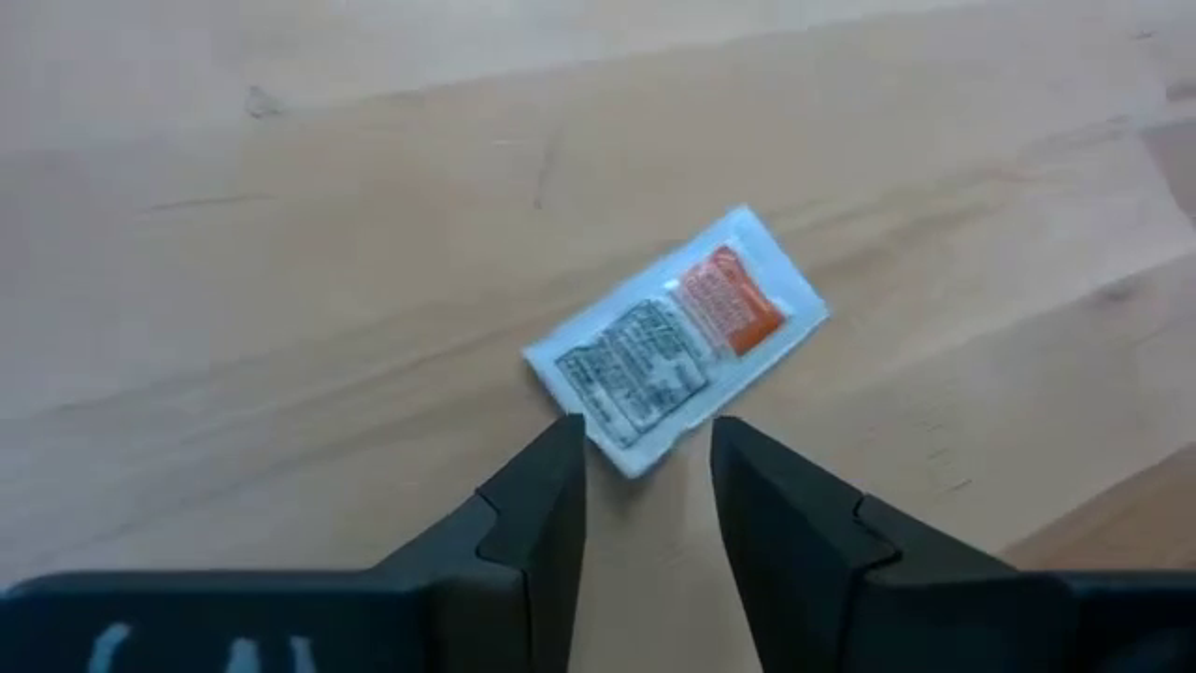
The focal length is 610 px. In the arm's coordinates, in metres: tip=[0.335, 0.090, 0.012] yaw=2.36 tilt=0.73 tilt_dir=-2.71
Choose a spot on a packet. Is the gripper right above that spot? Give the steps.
Packet: pixel (677, 337)
Going straight down, the gripper lands at: (644, 453)
Gap right in the picture ≈ 0.007 m
Gap up in the picture ≈ 0.024 m
Picture right, in the arm's axes = (cos(yaw), sin(yaw)) = (cos(2.36), sin(2.36)) = (-0.710, 0.704)
Picture up, in the arm's axes = (-sin(yaw), cos(yaw)) = (-0.704, -0.710)
Move = gap right × picture right + gap up × picture up = 0.007 × (-0.710, 0.704) + 0.024 × (-0.704, -0.710) = (-0.022, -0.012) m
Goal = tip + move = (0.335, 0.090) + (-0.022, -0.012) = (0.313, 0.078) m
Length of the move = √((-0.022)² + (-0.012)²) = 0.025 m
Lined up (within 0.02 m)? 0.025 ≥ 0.02, so no
